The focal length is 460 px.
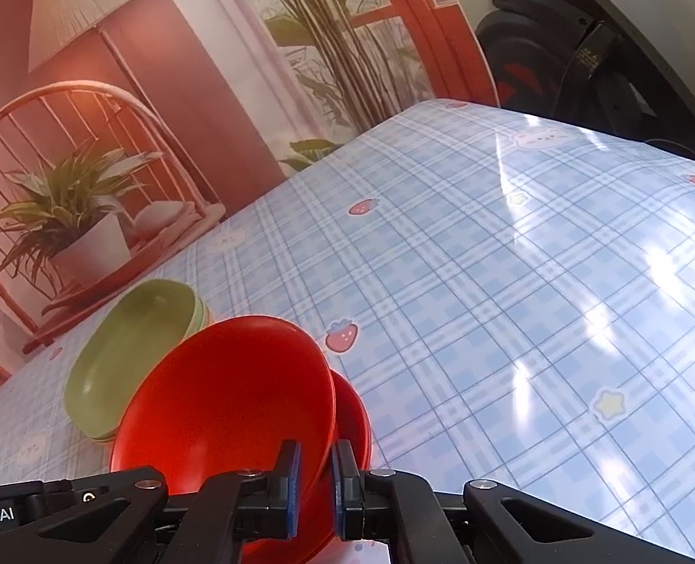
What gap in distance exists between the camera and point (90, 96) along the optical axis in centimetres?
58.4

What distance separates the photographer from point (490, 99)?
76.6cm

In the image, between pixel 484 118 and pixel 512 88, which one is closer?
pixel 484 118

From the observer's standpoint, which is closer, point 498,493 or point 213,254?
point 498,493

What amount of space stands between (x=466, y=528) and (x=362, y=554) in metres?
0.133

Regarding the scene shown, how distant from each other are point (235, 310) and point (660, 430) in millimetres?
352

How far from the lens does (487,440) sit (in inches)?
8.74

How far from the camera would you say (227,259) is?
501 millimetres

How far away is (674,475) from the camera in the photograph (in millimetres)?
161

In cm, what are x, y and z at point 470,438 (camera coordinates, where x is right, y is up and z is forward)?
(6.6, -8.1, 22.7)

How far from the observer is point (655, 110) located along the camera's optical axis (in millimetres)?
553

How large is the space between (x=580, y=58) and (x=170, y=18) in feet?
2.028

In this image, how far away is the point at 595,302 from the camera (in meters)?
0.255

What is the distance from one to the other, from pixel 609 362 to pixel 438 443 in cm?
10.6

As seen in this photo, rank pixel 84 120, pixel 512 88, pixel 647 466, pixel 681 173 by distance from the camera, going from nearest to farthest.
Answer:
pixel 647 466, pixel 681 173, pixel 84 120, pixel 512 88

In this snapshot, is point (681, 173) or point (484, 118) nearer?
point (681, 173)

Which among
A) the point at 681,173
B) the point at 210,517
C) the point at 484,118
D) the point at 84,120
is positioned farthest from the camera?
the point at 84,120

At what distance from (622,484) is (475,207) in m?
0.254

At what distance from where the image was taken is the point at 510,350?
0.258m

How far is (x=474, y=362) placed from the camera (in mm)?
263

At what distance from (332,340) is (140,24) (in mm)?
566

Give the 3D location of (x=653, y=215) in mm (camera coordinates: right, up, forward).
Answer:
(224, 56, 284)

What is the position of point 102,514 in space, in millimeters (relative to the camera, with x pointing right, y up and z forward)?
(-46, -43, 70)
